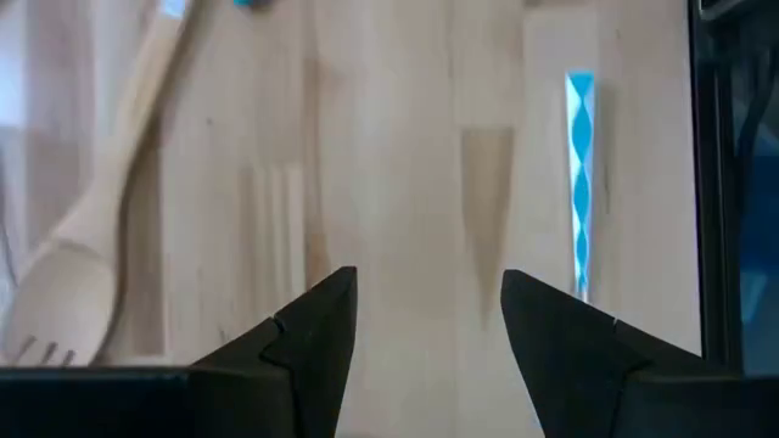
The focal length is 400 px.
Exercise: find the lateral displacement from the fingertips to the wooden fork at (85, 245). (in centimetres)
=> 19.4 centimeters left, more or less.
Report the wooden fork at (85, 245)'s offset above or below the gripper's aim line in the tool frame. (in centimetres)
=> You'd move 3.7 centimeters down.
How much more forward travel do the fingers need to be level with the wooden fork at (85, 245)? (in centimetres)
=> 11.8 centimeters from the fingertips.
